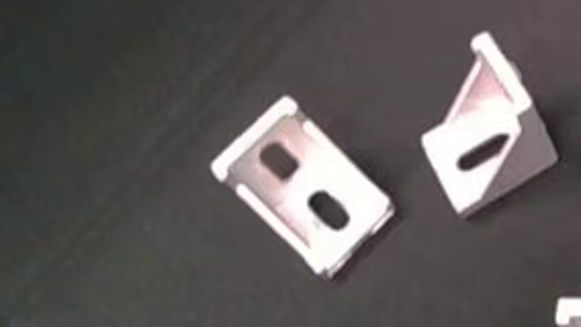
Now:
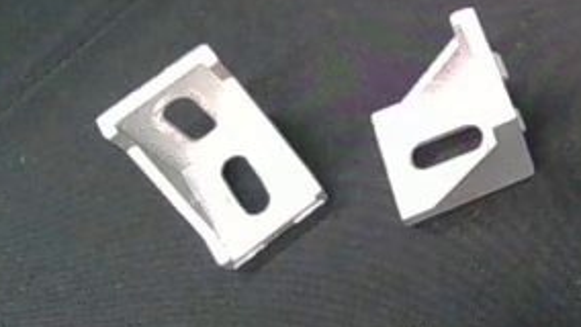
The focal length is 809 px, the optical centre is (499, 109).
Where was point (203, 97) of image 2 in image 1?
[289, 142]
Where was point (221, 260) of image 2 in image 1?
[318, 270]
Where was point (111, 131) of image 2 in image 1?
[223, 174]
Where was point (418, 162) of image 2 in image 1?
[463, 167]
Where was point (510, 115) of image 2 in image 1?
[529, 106]
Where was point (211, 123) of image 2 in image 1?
[296, 164]
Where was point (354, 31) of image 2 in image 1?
[398, 81]
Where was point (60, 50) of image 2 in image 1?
[165, 138]
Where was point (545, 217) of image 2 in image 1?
[571, 192]
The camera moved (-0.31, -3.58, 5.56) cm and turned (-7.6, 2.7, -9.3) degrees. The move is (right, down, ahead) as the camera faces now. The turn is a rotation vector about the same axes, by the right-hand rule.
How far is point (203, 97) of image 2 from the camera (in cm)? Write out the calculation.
In image 1: (289, 142)
Lens distortion: small
Corrected for the turn = (289, 142) rotated by (7.6, -2.7, 9.3) degrees = (253, -4)
Disparity in y = -4 - 97 = -101 px
Pixels from centre = -4 - 109 = -113 px
Depth = (focal length * move down - pixels from centre * move ahead) / disparity = (809 * (-3.58) - (-113) * 5.56) / (-101) = (-2896.22 - (-628.28)) / (-101) = -2267.94 / (-101) = 22.5 cm
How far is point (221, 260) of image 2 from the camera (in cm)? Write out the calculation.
In image 1: (318, 270)
Lens distortion: small
Corrected for the turn = (318, 270) rotated by (7.6, -2.7, 9.3) degrees = (266, 128)
Disparity in y = 128 - 260 = -132 px
Pixels from centre = 128 - 109 = 19 px
Depth = (focal length * move down - pixels from centre * move ahead) / disparity = (809 * (-3.58) - 19 * 5.56) / (-132) = (-2896.22 - 105.64) / (-132) = -3001.86 / (-132) = 22.7 cm
